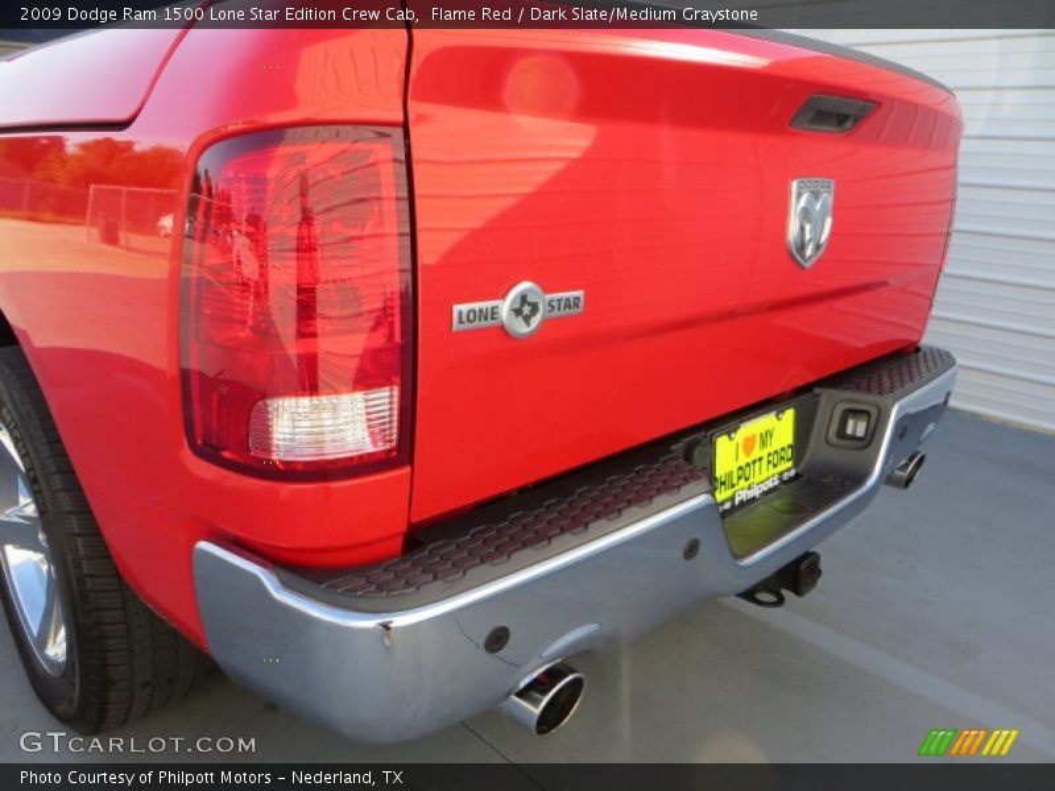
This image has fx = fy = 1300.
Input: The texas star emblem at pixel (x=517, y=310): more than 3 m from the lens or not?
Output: nope
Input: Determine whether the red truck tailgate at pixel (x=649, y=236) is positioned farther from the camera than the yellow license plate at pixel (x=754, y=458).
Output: nope
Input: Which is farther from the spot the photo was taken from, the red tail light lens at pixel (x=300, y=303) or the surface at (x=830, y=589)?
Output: The more distant is the surface at (x=830, y=589).
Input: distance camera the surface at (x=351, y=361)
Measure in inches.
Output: 72.3 in from the camera.
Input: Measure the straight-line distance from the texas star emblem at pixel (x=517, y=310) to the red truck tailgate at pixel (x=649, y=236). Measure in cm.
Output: They're about 31.1 cm apart.
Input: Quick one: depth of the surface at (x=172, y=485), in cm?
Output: 195.3 cm or so.
